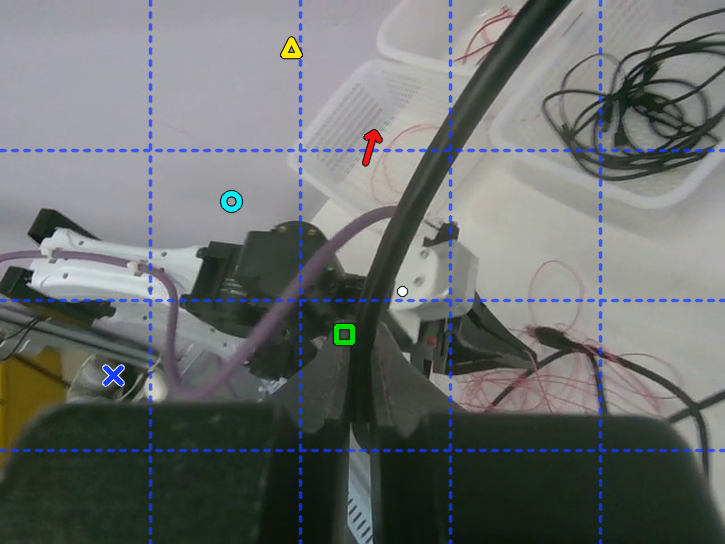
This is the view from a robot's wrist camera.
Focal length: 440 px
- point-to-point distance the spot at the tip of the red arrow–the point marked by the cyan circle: 320 millimeters.
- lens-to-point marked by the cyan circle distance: 863 millimeters.
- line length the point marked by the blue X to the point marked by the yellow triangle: 975 millimeters.
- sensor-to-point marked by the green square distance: 122 millimeters.
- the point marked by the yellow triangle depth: 776 millimeters.
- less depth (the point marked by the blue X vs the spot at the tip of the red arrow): The spot at the tip of the red arrow.
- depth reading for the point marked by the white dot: 297 millimeters.
